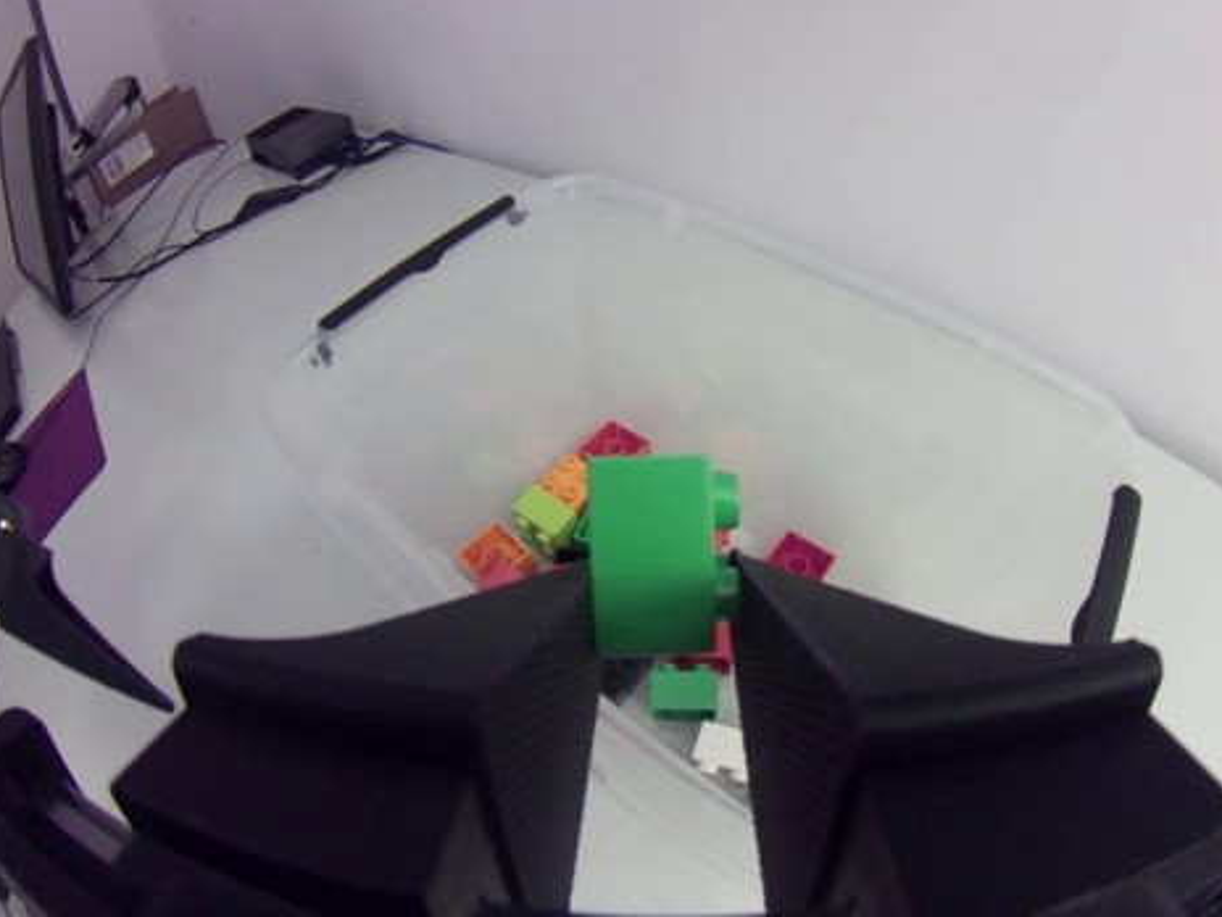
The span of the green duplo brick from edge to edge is 21 mm.
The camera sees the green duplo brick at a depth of 92 mm.
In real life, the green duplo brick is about 33 mm long.
